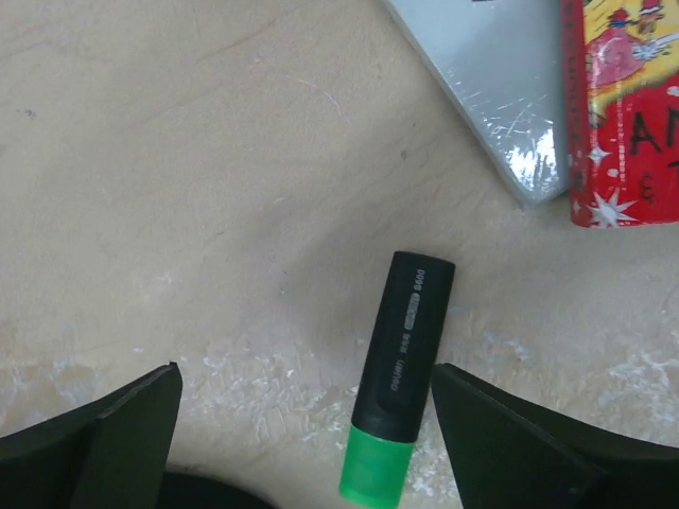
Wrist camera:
If I'm looking through this camera, how far away is the spot at (493, 231)?
Answer:
0.180 m
I'm wondering how far the spot at (180, 298) is from the spot at (515, 449).
Answer:
0.165 m
Estimate the camera's range to the spot at (587, 124).
Answer:
0.133 m
How far away does the spot at (278, 315) sit from the point where this was shot?
Answer:
0.203 m
